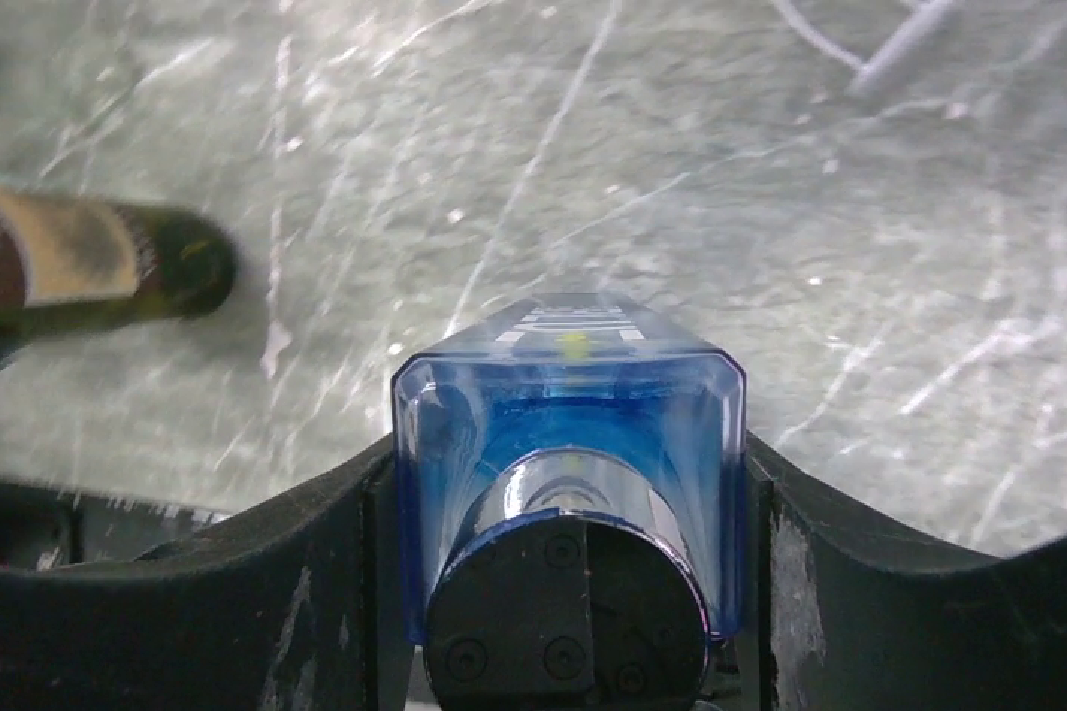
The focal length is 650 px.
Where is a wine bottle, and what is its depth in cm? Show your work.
Position in the image: (78, 265)
Edge pixels: (99, 200), (99, 329)
Size in pixels = 329 - 200 = 129 px
Actual size ≈ 6.5 cm
Depth = focal length · actual size / size in pixels = 650 · 6.5 / 129 = 32.8 cm
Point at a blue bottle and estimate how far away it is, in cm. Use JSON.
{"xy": [570, 407], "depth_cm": 11.3}
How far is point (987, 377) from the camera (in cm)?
39.0
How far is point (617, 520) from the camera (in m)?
0.089
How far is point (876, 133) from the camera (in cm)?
37.3
